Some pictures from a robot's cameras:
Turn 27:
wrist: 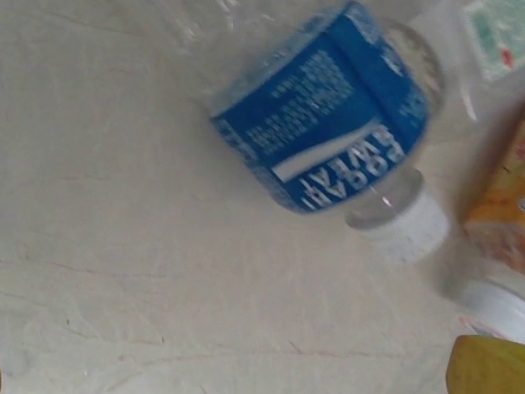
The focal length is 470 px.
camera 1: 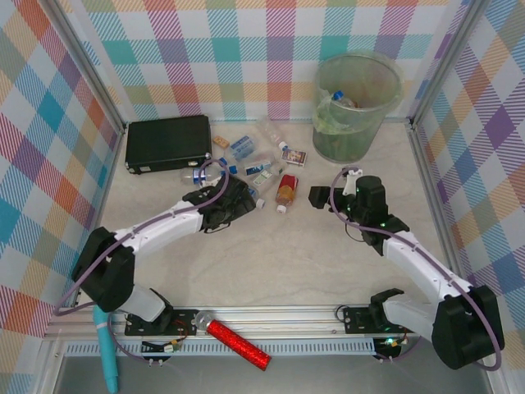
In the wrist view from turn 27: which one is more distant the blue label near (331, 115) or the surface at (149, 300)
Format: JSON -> {"answer": "surface at (149, 300)"}
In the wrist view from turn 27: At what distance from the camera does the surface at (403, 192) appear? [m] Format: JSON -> {"answer_m": 0.17}
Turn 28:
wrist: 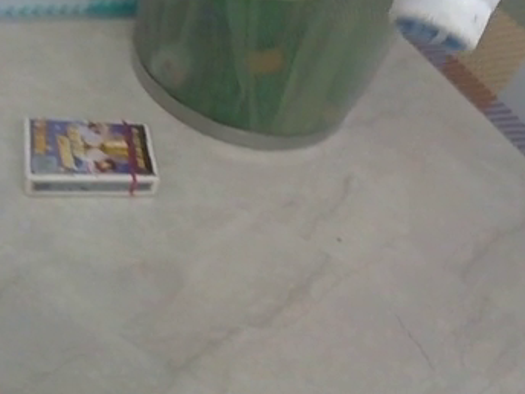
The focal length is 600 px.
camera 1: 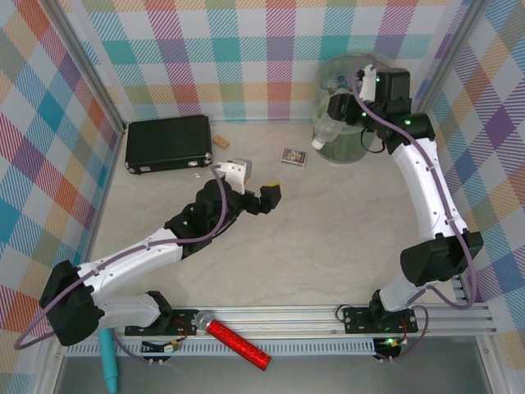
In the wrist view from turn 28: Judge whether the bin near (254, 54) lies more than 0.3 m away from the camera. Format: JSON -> {"answer": true}
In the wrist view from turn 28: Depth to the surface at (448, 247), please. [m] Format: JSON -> {"answer_m": 0.50}
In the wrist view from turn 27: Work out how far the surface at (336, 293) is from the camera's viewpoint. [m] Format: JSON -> {"answer_m": 0.21}
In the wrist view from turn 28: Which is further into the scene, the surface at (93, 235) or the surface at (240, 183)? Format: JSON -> {"answer": "surface at (240, 183)"}
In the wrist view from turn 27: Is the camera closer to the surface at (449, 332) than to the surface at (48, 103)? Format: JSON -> {"answer": false}
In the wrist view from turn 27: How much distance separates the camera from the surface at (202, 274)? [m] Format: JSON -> {"answer_m": 0.19}
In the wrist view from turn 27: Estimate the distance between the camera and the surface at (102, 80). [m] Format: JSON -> {"answer_m": 0.17}
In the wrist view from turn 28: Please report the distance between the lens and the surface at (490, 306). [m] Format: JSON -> {"answer_m": 0.47}
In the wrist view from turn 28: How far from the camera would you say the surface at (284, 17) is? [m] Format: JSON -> {"answer_m": 0.41}
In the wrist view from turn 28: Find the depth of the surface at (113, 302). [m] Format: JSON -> {"answer_m": 0.37}
